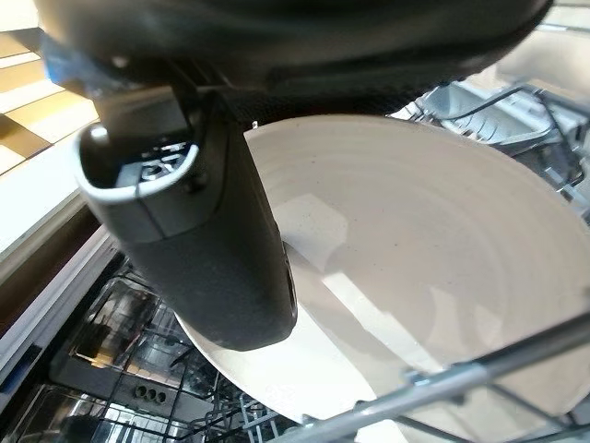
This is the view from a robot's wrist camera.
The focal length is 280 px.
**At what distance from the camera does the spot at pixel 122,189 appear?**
The range from the camera to the spot at pixel 122,189 is 4.8 cm.

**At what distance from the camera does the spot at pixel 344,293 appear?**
The range from the camera to the spot at pixel 344,293 is 15.4 cm.

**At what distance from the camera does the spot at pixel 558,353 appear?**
The range from the camera to the spot at pixel 558,353 is 10.6 cm.

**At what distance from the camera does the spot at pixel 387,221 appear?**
The range from the camera to the spot at pixel 387,221 is 13.0 cm.

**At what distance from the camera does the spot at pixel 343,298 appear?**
The range from the camera to the spot at pixel 343,298 is 15.5 cm.

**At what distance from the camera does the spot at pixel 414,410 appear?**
The range from the camera to the spot at pixel 414,410 is 14.9 cm.

